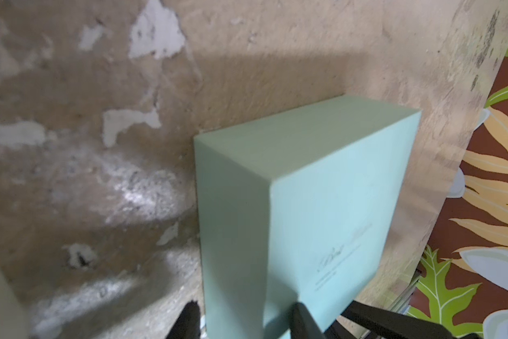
Relative to the gripper's fingertips, the box at pixel x=303, y=200 is positioned 16 mm right, 46 mm up and 1 mm forward.
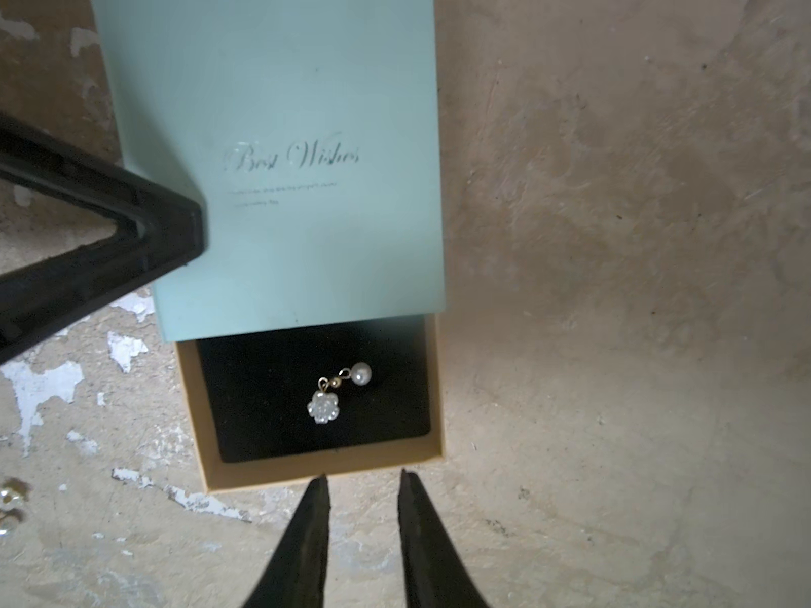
Relative to the gripper's fingertips, the sleeve at pixel x=289, y=211 is positioned 23 mm left, 65 mm up and 41 mm forward.
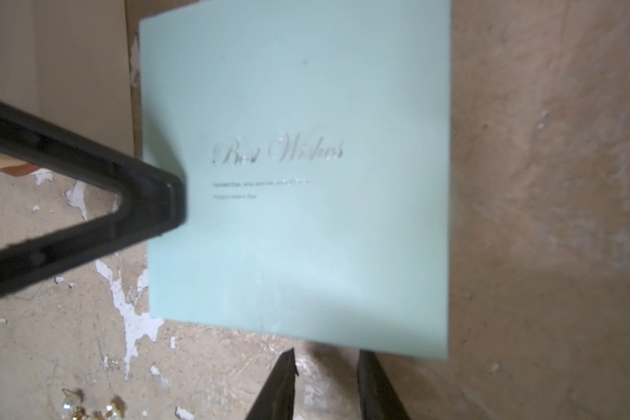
Relative to the gripper's fingertips, the earrings at pixel x=92, y=416 is positioned 139 mm left, 75 mm down and 22 mm forward.
